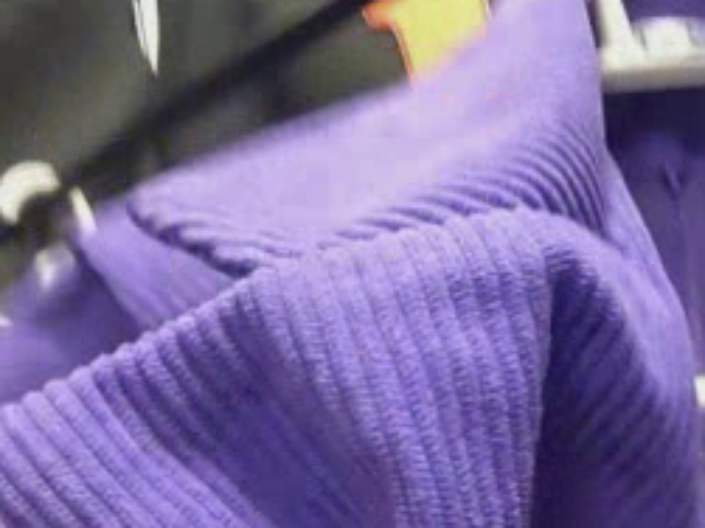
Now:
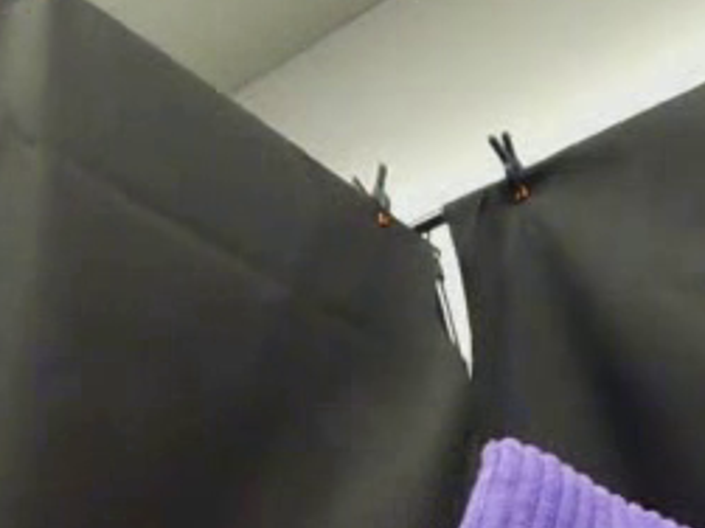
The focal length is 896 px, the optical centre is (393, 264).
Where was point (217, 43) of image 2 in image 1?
out of view
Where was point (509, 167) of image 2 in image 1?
out of view
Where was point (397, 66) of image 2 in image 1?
out of view
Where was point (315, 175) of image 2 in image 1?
out of view
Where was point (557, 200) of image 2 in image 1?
out of view
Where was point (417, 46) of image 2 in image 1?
out of view
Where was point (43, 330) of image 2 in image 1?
out of view
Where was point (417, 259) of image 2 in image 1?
out of view
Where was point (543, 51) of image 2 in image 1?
out of view
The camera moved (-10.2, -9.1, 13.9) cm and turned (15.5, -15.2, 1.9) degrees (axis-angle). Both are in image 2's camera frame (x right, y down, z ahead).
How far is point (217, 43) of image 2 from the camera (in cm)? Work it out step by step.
Match in image 1: out of view, so can't triangulate
Estimated depth: about 224.7 cm
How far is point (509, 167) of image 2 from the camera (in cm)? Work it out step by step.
Match in image 1: out of view, so can't triangulate
Estimated depth: about 105.5 cm
